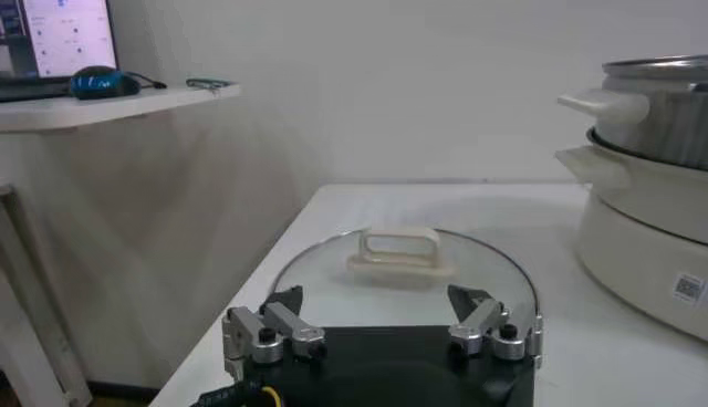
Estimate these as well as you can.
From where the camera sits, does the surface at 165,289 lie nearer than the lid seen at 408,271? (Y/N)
N

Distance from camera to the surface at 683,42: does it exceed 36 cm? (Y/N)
Y

